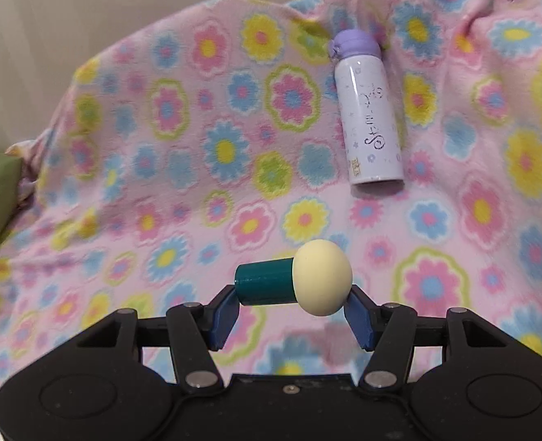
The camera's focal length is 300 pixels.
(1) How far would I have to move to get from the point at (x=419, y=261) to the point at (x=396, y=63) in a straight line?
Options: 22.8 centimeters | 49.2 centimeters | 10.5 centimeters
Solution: 22.8 centimeters
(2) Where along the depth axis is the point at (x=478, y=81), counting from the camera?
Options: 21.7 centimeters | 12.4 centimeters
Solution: 21.7 centimeters
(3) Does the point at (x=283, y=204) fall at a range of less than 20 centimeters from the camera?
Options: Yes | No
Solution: No
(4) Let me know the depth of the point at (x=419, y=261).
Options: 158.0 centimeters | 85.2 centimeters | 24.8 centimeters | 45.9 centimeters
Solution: 24.8 centimeters
